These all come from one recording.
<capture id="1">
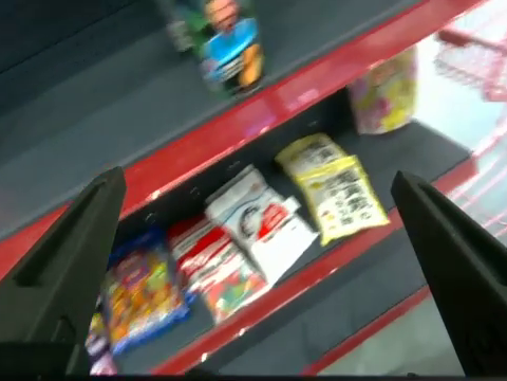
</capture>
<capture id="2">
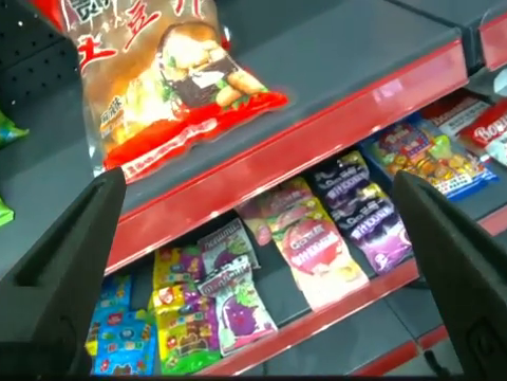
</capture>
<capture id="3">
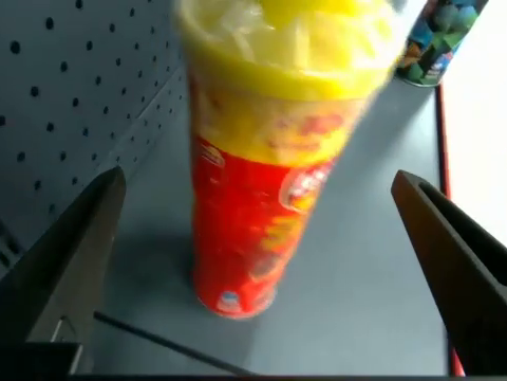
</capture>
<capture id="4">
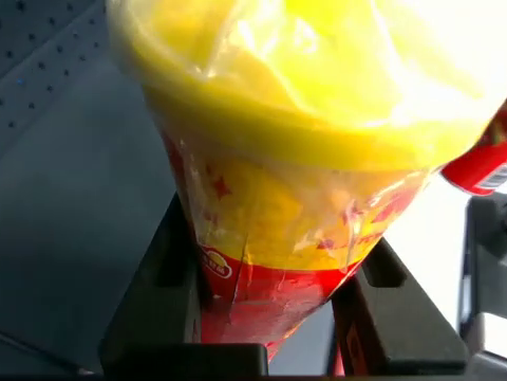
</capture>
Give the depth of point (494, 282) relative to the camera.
477 mm.
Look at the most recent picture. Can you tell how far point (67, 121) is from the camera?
304 mm.
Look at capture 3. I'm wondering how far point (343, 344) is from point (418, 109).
311 mm.
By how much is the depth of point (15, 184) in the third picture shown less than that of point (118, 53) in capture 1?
366 mm.
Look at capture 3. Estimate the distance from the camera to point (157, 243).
289 mm.
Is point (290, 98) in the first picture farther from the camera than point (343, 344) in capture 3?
Yep.
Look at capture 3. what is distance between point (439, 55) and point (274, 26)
435 mm.
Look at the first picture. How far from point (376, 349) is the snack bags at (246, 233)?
627 mm.
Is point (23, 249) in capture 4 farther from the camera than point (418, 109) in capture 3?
Nope.
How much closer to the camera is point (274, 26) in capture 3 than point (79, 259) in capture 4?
136 mm.
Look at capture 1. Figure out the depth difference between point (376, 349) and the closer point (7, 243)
712 mm.
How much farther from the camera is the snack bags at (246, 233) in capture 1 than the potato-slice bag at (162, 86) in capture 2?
434 mm.
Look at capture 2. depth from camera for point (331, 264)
641 mm.
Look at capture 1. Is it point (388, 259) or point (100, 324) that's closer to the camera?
Point (100, 324).
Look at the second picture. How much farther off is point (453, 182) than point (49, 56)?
203 mm.
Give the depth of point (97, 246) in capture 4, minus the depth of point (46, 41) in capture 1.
-272 mm.
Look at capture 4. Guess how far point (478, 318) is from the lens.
432 mm.
